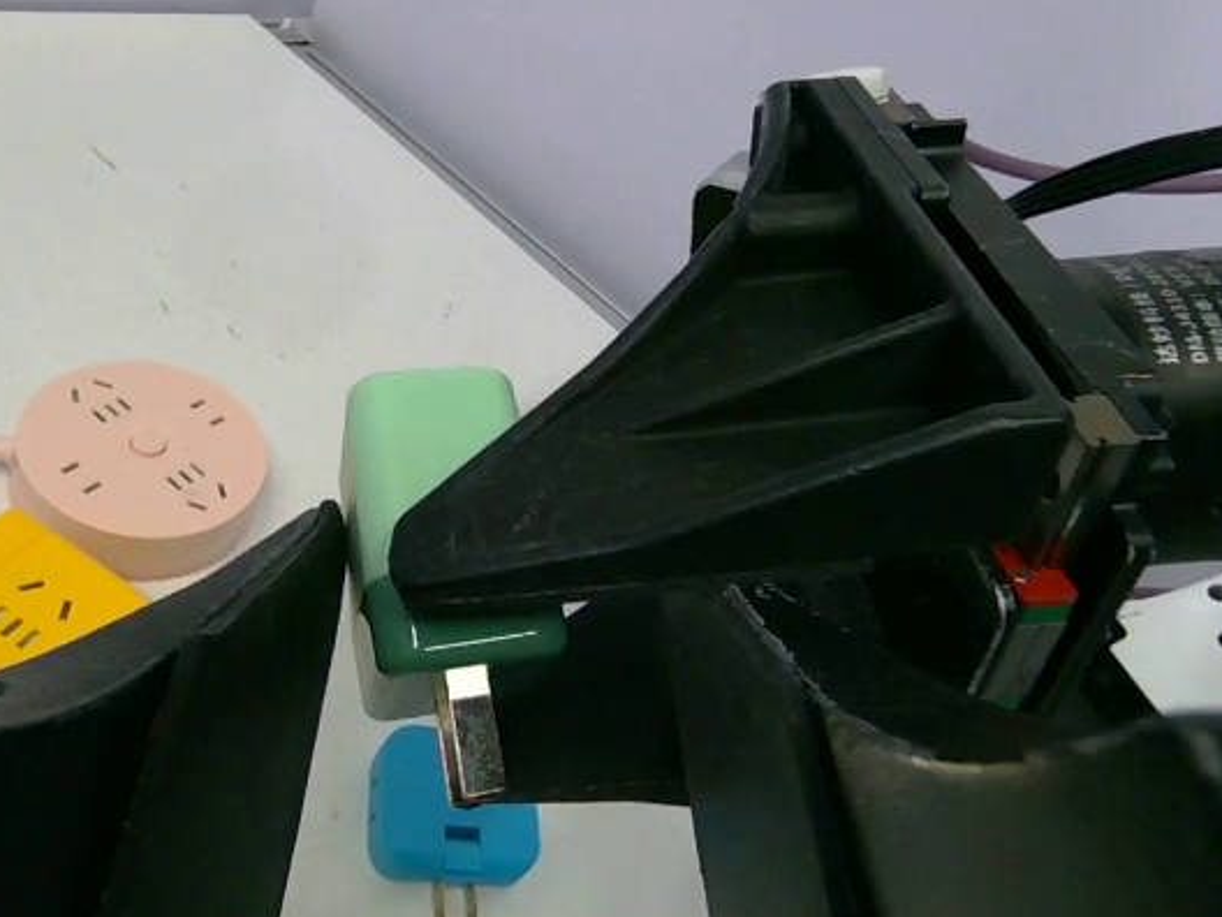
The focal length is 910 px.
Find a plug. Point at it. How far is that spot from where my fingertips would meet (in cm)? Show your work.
Where the fingertips would meet: pixel (502, 535), depth ≈ 14.9 cm
Plug: pixel (440, 844), depth ≈ 33.3 cm
Ahead = object depth − fingertip depth = 33.3 − 14.9 = 18.4 cm
Right of the fingertips ≈ -3.0 cm
Down from the fingertips ≈ 13.6 cm
Straight-line distance = √(ahead² + right² + down²) = √(18.4² + (-3.0)² + 13.6²) = 23.1 cm
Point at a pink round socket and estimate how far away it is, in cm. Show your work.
Pixel: (137, 461)
Opposite edges: (25, 408), (249, 520)
Size in pixels = √((249 − 25)² + (520 − 408)²) = 250 px
Actual size ≈ 10.0 cm
Depth = focal length × actual size ÷ size in pixels = 910 × 10.0 ÷ 250 = 36.4 cm
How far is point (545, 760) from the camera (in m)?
0.145
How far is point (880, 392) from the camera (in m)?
0.122
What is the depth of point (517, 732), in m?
0.148
